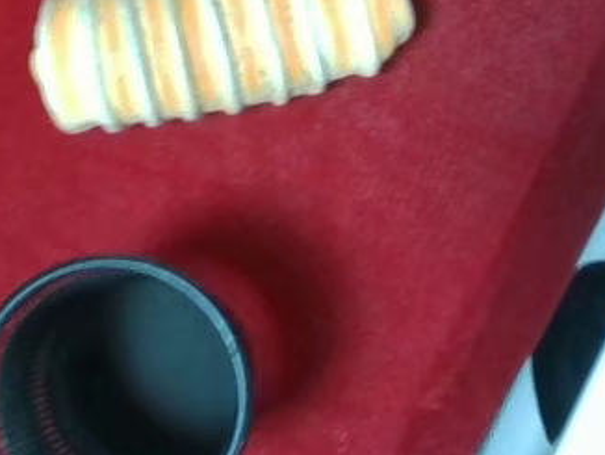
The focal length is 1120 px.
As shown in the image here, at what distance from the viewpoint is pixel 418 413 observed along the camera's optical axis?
1.477 feet

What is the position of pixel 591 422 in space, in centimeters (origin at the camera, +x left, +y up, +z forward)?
(-14.9, -10.1, 59.7)

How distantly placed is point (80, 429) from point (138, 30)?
149 mm

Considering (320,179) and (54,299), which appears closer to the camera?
(54,299)

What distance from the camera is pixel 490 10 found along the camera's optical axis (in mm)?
460

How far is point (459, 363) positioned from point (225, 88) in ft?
0.469

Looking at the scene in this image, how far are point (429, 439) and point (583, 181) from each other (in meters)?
0.120

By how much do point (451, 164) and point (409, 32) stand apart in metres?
0.056

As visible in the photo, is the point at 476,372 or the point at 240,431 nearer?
the point at 240,431

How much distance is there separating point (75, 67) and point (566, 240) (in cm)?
20.5

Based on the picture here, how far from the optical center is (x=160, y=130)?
1.489 ft

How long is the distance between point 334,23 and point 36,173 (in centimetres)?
13.6

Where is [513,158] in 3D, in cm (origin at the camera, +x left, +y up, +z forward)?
(-8.4, 2.8, 45.7)

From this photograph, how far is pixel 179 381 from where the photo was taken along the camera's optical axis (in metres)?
0.439

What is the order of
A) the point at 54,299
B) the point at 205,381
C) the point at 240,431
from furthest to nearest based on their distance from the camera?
1. the point at 205,381
2. the point at 54,299
3. the point at 240,431

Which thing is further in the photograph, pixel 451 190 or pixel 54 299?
pixel 451 190

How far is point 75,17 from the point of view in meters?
0.418

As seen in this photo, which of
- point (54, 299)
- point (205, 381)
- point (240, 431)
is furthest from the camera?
point (205, 381)

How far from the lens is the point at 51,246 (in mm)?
451

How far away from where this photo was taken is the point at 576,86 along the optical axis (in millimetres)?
460

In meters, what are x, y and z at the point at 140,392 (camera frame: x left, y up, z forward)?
(0.063, -0.064, 0.438)

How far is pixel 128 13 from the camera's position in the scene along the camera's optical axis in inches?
16.29

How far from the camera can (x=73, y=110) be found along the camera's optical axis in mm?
425
